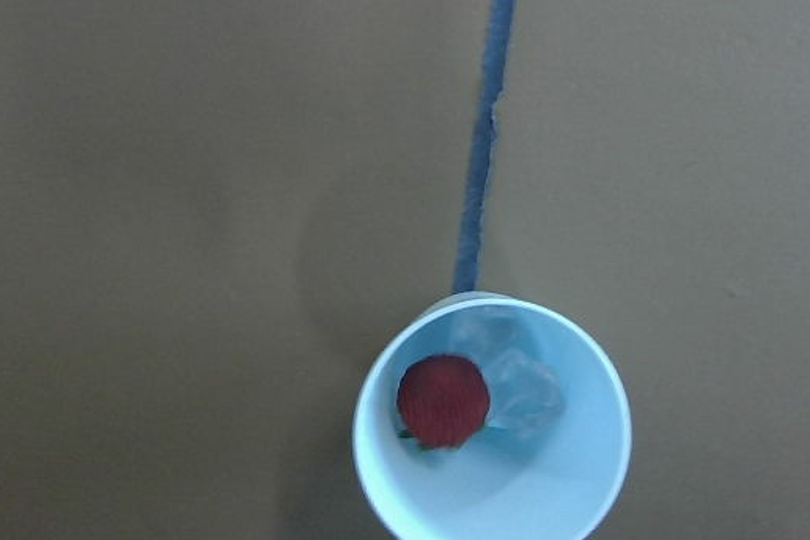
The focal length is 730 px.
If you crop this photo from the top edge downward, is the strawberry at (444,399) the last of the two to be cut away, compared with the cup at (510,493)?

no

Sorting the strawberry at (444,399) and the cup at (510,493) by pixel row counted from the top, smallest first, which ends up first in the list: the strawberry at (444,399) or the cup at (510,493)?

the strawberry

